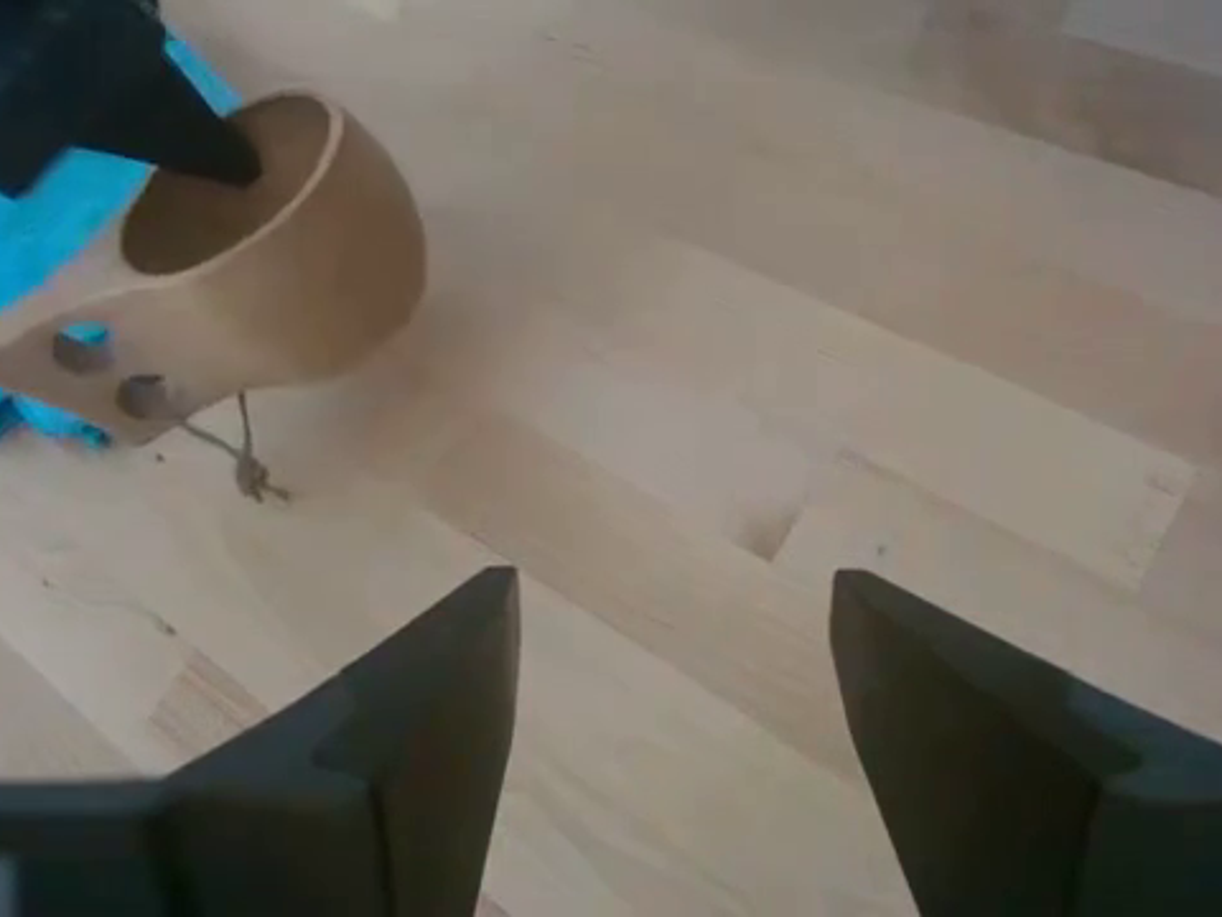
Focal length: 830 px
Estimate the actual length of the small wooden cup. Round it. 14 centimetres
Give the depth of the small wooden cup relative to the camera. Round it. 24 centimetres
